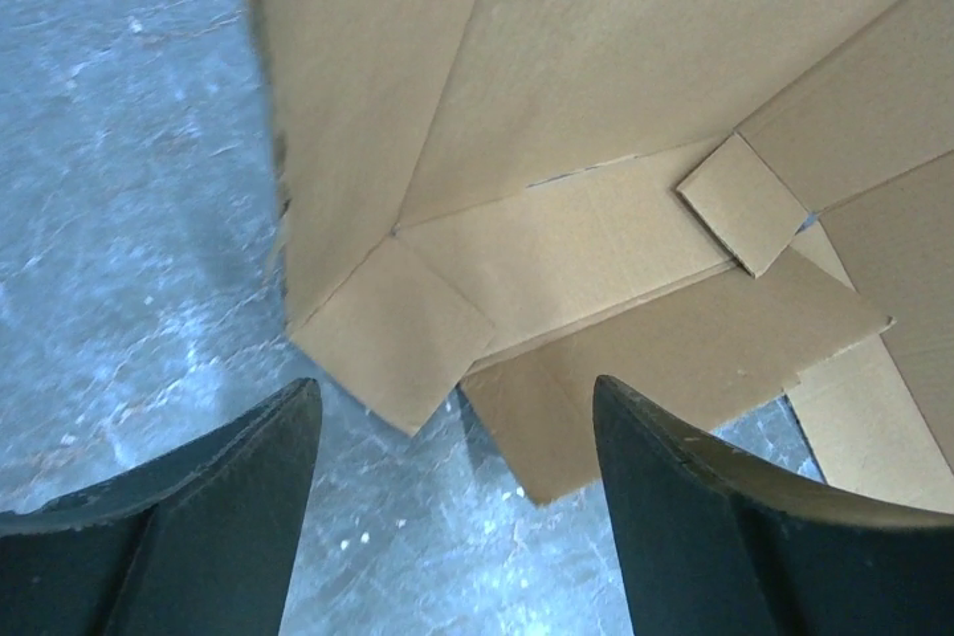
Query: The cardboard seen at (736,192): which way does the paper box seen at (559,162) have to move to get there, right or left?
Result: Right.
Query: Is the cardboard seen at (736,192) under 8 centimeters across?
Result: Yep.
